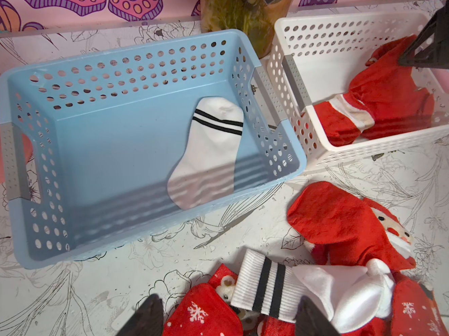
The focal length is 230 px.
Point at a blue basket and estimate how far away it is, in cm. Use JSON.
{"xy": [114, 55], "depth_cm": 27.8}
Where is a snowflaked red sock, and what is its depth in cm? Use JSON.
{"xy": [201, 332], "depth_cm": 24.4}
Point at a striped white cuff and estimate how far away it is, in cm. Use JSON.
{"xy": [264, 289], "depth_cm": 25.6}
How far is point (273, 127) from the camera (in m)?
0.370
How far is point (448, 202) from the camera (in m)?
0.375
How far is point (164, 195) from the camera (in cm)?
31.0
